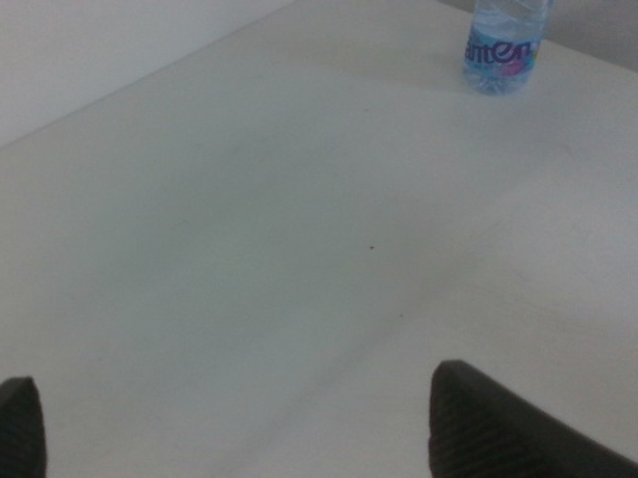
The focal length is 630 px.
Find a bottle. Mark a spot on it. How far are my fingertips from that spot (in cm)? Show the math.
Where the fingertips would meet: pixel (249, 407), depth ≈ 11.9 cm
Bottle: pixel (513, 46), depth ≈ 56.4 cm
Ahead = object depth - fingertip depth = 56.4 - 11.9 = 44.5 cm
Right of the fingertips ≈ 24.8 cm
Down from the fingertips ≈ -21.3 cm
Straight-line distance = √(ahead² + right² + down²) = √(44.5² + 24.8² + (-21.3)²) = 55.2 cm
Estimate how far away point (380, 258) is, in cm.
47.7
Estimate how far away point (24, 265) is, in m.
0.507
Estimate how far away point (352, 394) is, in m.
0.401
